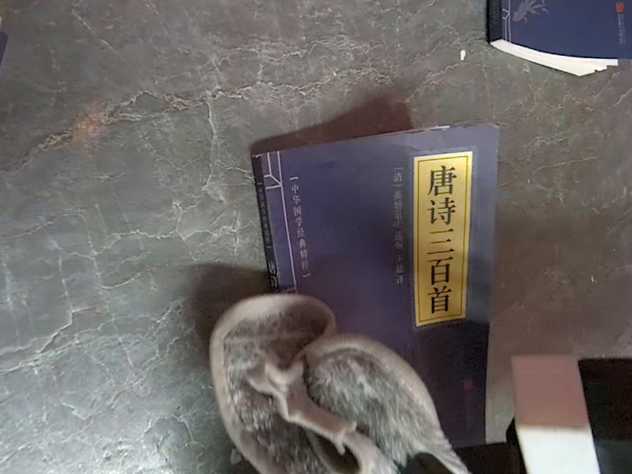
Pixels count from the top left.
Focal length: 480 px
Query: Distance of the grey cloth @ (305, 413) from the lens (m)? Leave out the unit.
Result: 0.210
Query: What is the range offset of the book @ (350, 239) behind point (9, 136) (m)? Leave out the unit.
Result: 0.114
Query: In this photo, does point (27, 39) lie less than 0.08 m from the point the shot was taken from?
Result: nope
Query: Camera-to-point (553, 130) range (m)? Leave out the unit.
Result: 0.450
